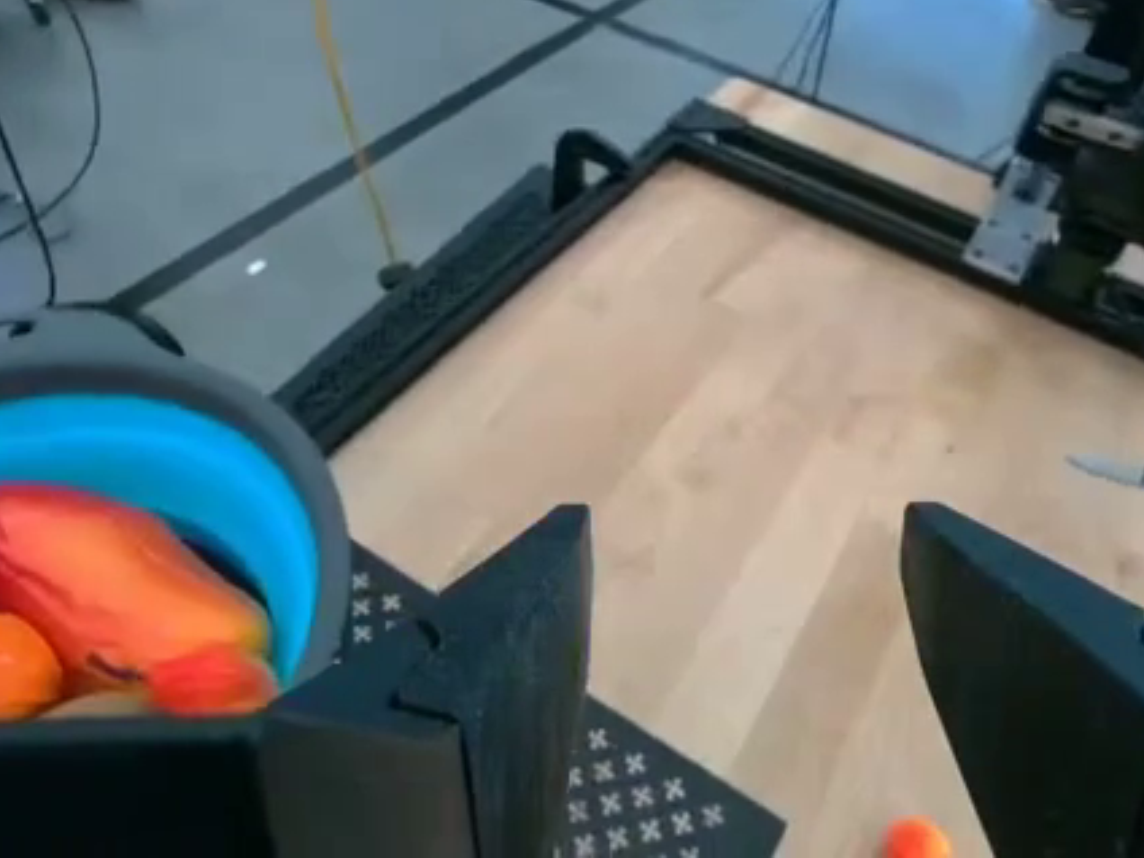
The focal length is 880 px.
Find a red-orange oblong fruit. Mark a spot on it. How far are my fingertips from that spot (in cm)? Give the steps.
Where the fingertips would meet: pixel (743, 533), depth ≈ 11.0 cm
Red-orange oblong fruit: pixel (41, 551), depth ≈ 26.7 cm
Forward = object depth − fingertip depth = 26.7 − 11.0 = 15.7 cm
Right of the fingertips ≈ -20.2 cm
Down from the fingertips ≈ 3.4 cm
Straight-line distance = √(forward² + right² + down²) = √(15.7² + (-20.2)² + 3.4²) = 25.8 cm
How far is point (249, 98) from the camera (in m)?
2.355
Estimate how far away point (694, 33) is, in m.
2.939
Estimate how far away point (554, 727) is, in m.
0.086
